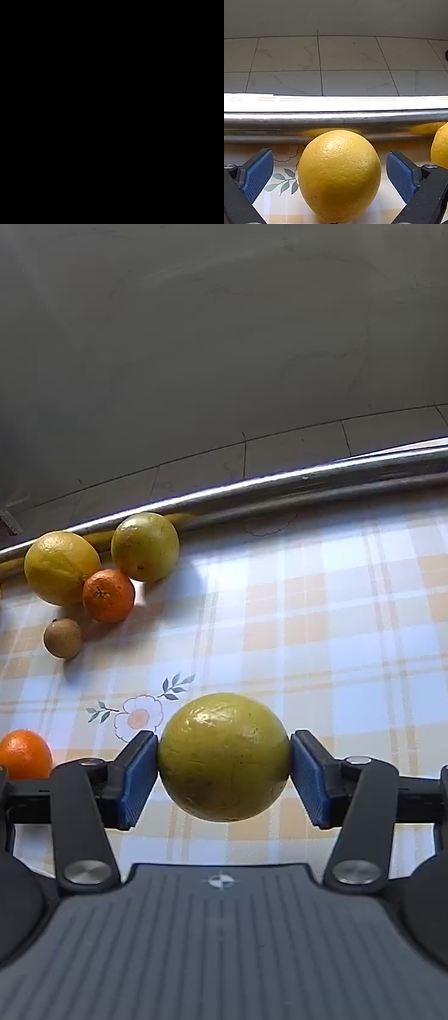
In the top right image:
Question: In terms of depth, which comes first from the camera: the long steel tube at pixel (265,124) or the big yellow citrus at pixel (339,175)?
A. the long steel tube B. the big yellow citrus
Answer: B.

Question: Exceeds 0.02 m in width: the big yellow citrus at pixel (339,175)?
A. No B. Yes
Answer: B.

Question: Taking depth into account, what's the distance between the long steel tube at pixel (265,124) and the big yellow citrus at pixel (339,175)?
A. 0.054 m B. 0.085 m C. 0.133 m
Answer: B.

